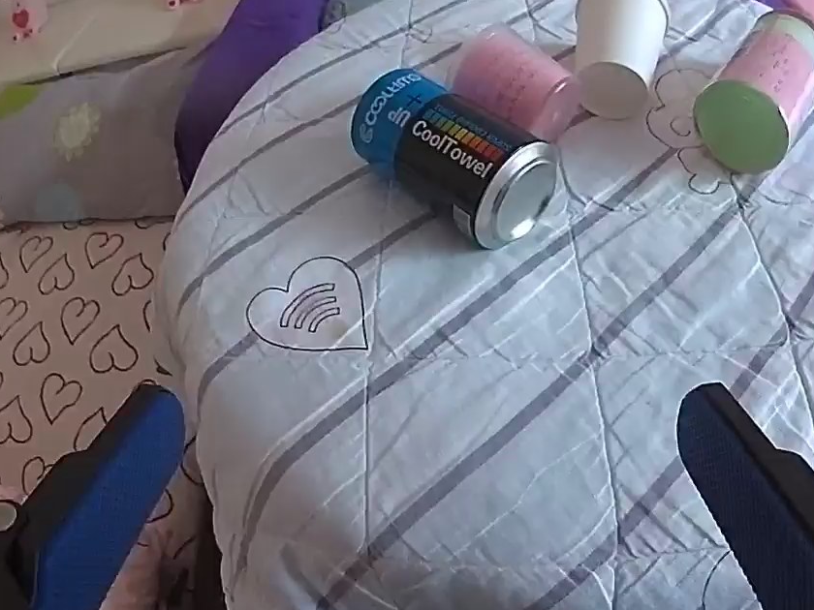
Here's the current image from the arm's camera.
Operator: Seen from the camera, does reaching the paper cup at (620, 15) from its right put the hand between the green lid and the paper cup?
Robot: Yes.
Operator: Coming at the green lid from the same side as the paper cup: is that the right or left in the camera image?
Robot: Left.
